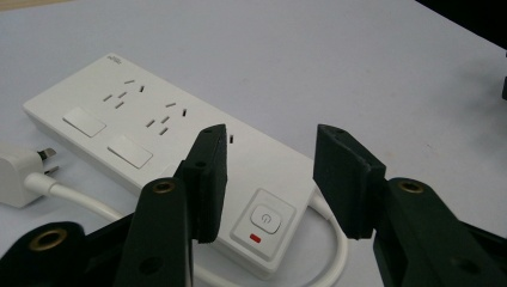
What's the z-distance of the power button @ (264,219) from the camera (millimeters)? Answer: Maybe 159 millimeters.
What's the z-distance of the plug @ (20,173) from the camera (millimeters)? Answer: Maybe 153 millimeters.
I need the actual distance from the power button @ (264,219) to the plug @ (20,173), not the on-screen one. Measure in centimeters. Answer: Roughly 14.8 centimeters.
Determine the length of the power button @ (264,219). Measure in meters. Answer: Approximately 0.019 meters.
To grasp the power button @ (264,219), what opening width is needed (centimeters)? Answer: Maybe 1.3 centimeters.
